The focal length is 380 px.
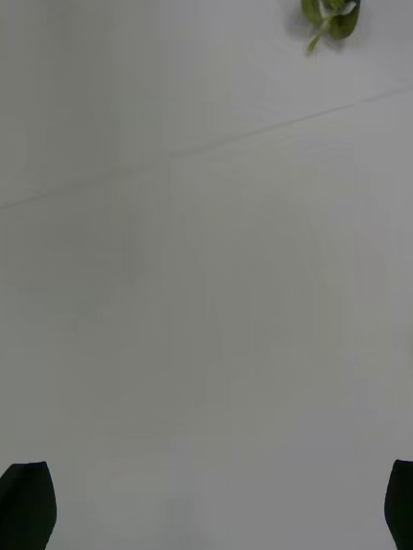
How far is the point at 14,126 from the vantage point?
0.320m

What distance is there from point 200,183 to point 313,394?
0.186 meters

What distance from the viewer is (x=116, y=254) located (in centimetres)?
30.1

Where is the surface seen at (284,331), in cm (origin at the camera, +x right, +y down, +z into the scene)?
(6.0, 4.3, 28.7)

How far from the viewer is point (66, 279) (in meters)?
0.300

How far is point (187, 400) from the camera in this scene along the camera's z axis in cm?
28.3

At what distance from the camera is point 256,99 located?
314 millimetres

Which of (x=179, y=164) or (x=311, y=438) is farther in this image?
(x=179, y=164)

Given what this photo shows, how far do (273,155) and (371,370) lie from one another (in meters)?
0.184

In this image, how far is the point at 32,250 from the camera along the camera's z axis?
30.4 cm

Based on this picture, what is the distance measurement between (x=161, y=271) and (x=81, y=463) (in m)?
0.158

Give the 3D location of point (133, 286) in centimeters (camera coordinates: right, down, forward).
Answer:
(-5.7, 0.9, 29.7)

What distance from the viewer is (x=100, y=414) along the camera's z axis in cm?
28.4

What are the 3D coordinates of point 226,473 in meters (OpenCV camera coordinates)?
(0.015, 0.148, 0.274)

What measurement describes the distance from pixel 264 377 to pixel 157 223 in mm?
147

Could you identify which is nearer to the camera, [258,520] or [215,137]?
[258,520]

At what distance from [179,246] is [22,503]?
8.99 inches

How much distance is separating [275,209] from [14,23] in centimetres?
27.9

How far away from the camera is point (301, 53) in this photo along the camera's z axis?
12.56 inches

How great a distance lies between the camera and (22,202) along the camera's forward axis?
0.310 metres

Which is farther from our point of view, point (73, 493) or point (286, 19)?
point (286, 19)
